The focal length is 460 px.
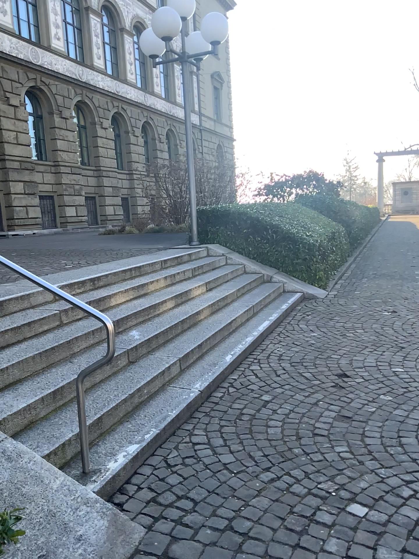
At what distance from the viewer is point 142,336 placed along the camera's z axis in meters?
4.27

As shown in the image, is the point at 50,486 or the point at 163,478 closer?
the point at 50,486

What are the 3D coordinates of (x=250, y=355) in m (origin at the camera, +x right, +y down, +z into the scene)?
(0.43, 0.83, 4.67)

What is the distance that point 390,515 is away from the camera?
2250 millimetres

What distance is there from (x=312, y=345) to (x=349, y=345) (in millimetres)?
384

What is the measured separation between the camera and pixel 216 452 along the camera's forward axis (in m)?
2.92

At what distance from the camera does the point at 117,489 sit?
2.53 metres

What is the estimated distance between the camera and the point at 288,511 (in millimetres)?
2328

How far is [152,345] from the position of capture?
430cm

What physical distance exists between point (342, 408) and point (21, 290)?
3.00 meters

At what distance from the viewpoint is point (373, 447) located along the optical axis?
9.45 ft

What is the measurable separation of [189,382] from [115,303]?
1.36 m

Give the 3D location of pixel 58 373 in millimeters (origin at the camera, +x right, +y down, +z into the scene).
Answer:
(-1065, 711, 3299)

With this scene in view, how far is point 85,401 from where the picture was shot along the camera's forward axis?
10.4 ft

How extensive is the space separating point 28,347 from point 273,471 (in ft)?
6.57

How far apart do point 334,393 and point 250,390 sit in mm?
671

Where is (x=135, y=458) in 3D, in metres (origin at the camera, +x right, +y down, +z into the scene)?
(-0.44, 1.11, 2.78)

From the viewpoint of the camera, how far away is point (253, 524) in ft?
7.40

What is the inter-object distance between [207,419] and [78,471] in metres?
1.06
